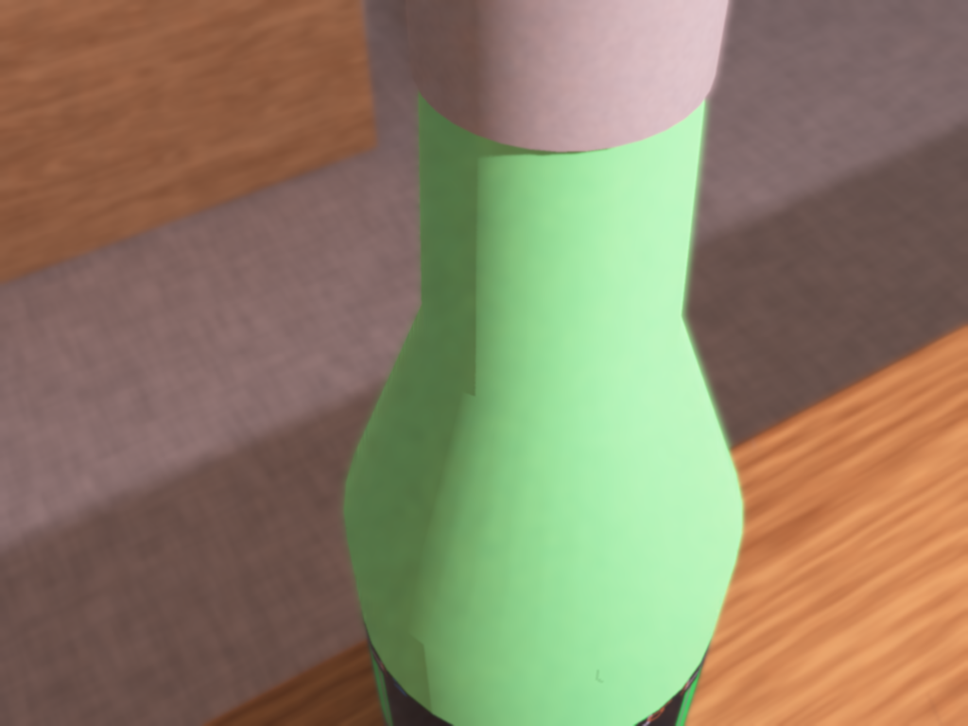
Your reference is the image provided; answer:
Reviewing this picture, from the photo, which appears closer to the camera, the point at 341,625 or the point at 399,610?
the point at 399,610

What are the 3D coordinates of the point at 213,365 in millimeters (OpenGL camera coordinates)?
(-293, -3, -1175)

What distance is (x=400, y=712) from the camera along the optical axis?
17.9cm

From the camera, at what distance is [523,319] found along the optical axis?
114mm

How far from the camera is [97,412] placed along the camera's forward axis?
1.135m

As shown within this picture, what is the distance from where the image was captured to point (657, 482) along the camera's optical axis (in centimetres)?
13.4

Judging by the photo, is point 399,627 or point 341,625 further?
point 341,625

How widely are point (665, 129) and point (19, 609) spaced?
1021 millimetres

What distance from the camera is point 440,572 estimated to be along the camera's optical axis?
14.1cm

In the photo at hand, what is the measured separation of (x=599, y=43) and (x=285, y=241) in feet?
4.083

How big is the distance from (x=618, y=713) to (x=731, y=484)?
37 mm

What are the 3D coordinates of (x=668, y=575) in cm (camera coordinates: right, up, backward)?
(2.4, -2.8, -14.2)

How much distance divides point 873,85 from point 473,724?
1500 millimetres

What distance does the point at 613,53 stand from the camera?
0.294 feet

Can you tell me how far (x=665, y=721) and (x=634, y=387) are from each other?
7.4 centimetres

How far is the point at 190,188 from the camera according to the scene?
130.5 cm

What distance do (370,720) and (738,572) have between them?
0.111 metres

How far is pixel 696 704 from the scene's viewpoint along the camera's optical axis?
28.5 centimetres

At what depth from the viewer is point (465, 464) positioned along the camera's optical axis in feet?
0.430

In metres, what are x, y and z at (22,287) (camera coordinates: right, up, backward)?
(-0.535, 0.087, -1.257)
